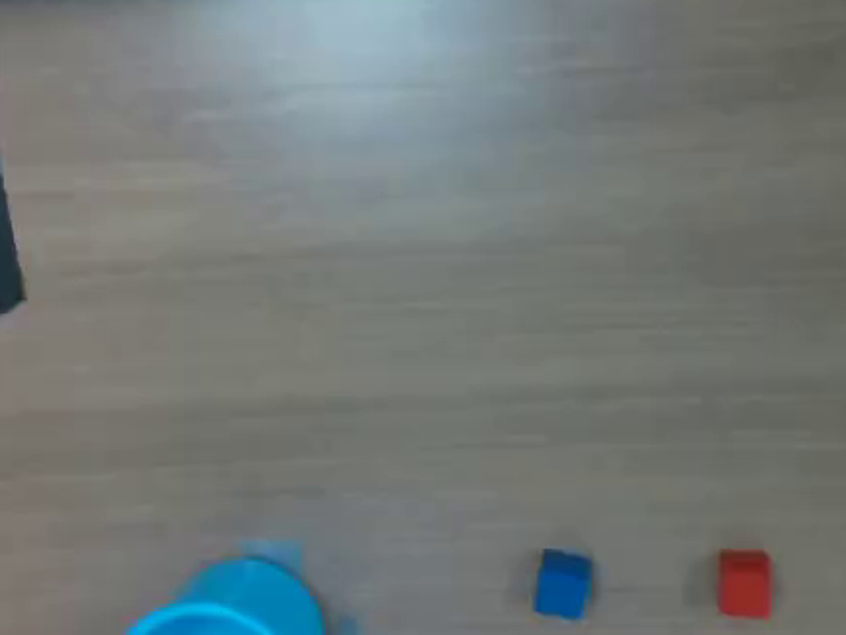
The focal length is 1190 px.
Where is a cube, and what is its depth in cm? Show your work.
Position in the image: (563, 586)
Edges: (557, 617), (570, 553)
Apparent size = sqrt((570 - 557)^2 + (617 - 553)^2) = 65 px
Actual size: about 3.3 cm
Depth = focal length * actual size / apparent size = 1190 * 3.3 / 65 = 60.4 cm
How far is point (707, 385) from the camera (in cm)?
60.7
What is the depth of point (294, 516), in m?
0.65
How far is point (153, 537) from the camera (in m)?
0.66
